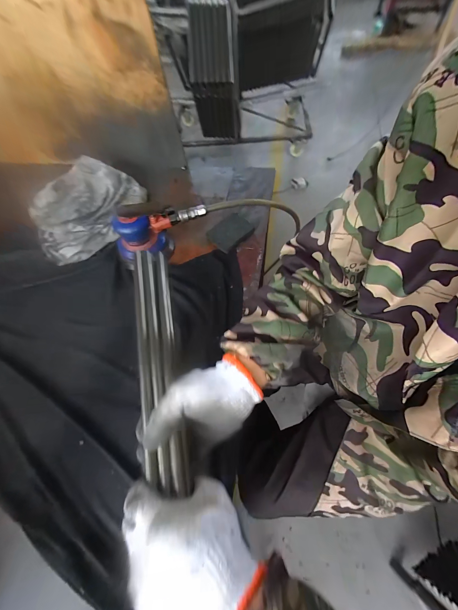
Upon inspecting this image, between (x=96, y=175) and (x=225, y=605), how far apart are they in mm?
690

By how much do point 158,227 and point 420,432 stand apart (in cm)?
46.9

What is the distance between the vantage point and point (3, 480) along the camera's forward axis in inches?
12.90

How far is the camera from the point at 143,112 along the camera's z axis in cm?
51.9

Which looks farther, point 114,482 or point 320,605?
point 114,482

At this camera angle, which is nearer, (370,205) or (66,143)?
(370,205)

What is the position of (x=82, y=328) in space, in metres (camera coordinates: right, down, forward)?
(-0.275, 0.047, 0.429)

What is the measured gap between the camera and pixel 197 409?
0.798ft

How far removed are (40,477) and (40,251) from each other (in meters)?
0.430

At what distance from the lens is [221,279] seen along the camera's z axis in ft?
1.459

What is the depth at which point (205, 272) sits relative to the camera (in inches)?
17.96

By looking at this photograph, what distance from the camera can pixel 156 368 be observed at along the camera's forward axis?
335mm

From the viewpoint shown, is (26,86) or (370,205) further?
(26,86)

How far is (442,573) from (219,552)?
0.833m

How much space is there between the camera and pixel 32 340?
42.9 centimetres

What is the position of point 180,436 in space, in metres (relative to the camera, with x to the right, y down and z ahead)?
(-0.059, 0.161, 0.270)

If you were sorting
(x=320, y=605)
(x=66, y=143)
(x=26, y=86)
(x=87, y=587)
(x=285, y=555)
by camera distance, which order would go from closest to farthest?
(x=320, y=605)
(x=87, y=587)
(x=26, y=86)
(x=66, y=143)
(x=285, y=555)

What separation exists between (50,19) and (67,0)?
4.9 centimetres

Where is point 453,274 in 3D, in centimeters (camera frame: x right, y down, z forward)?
(19.8, -2.6, 20.2)

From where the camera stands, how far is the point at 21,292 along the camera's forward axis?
1.564 feet

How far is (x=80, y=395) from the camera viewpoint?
376mm

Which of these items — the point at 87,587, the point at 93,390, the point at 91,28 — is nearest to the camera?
the point at 87,587

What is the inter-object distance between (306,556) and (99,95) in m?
1.400
